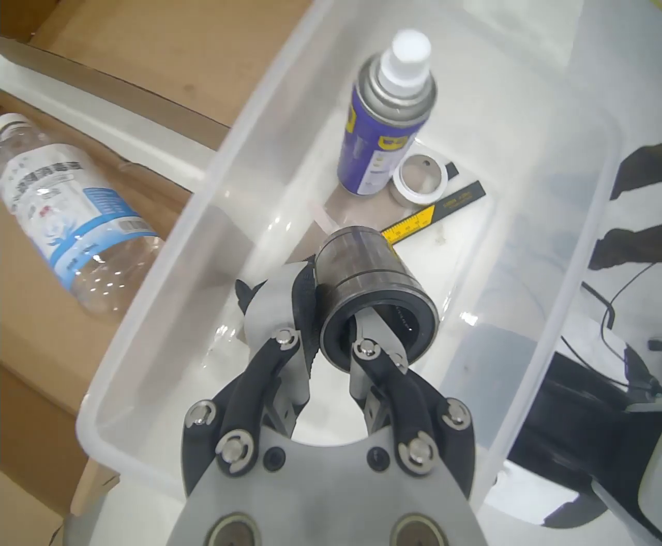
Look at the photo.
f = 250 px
The true width of the blue spray can is 41 mm.
Going straight from the white tape roll located at [420, 178] to the blue spray can located at [381, 133] covers 102 mm.
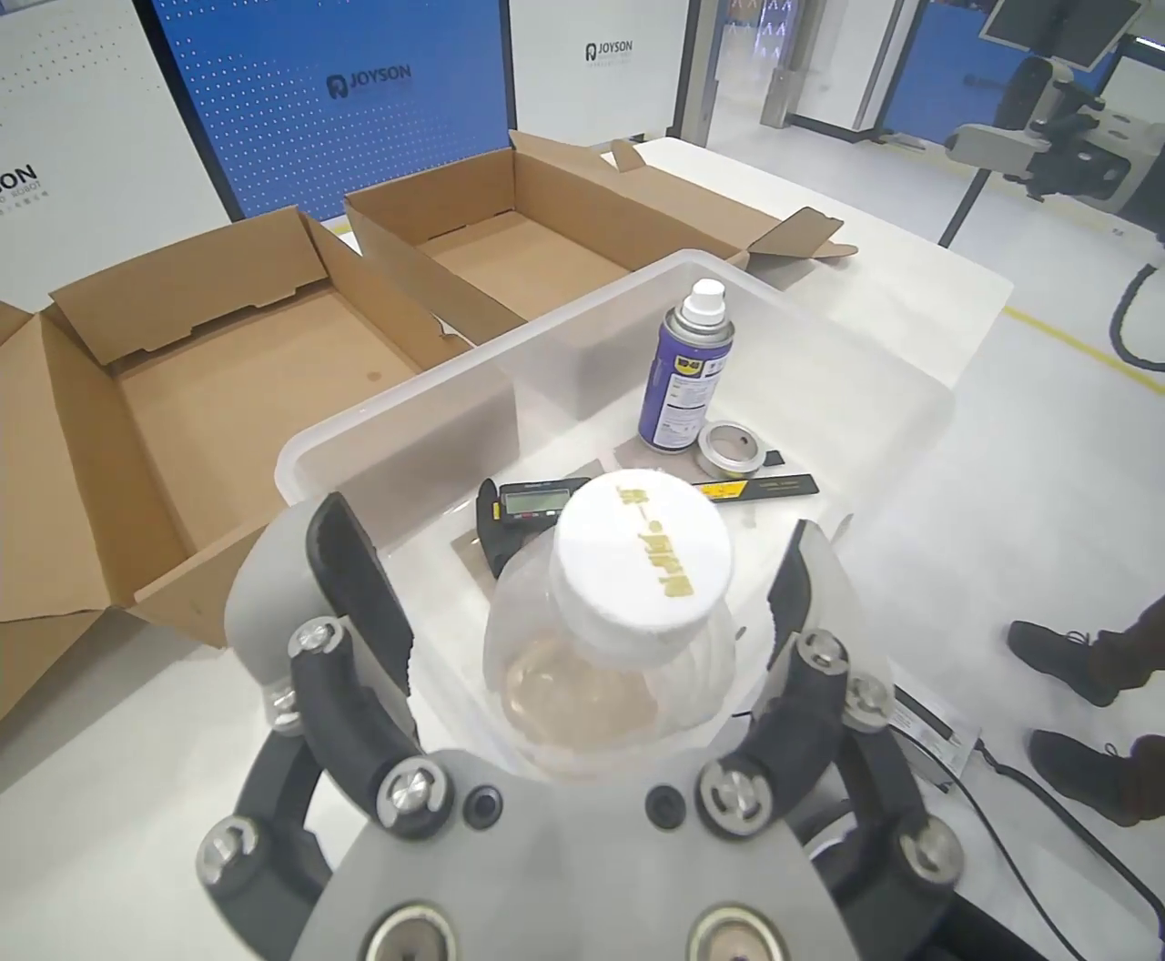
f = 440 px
The true width of the upright spray can is 42 mm.
Going straight from the caliper located at [531, 506] to the upright spray can located at [686, 375] covers 123 mm.
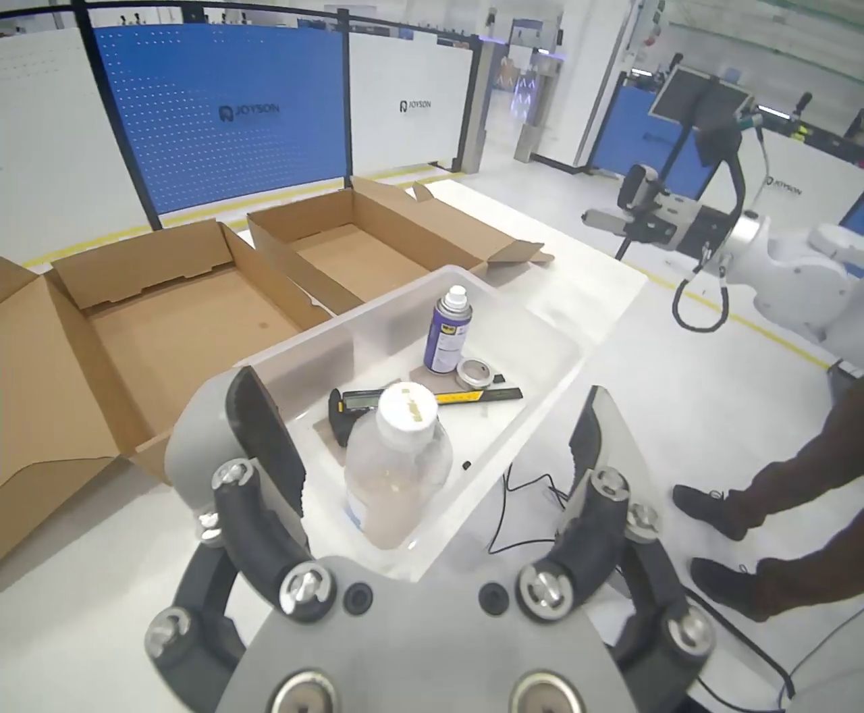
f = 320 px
The true width of the spray can is 42 mm.
